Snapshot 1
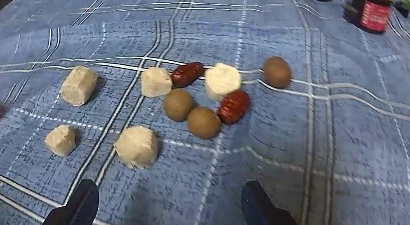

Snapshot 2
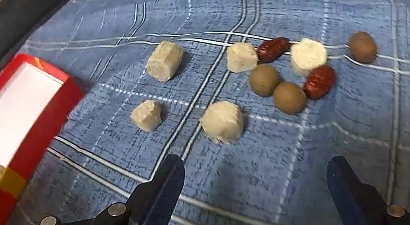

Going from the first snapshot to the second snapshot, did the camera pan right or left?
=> left
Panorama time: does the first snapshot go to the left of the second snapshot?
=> no
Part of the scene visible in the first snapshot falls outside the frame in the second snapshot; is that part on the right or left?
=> right
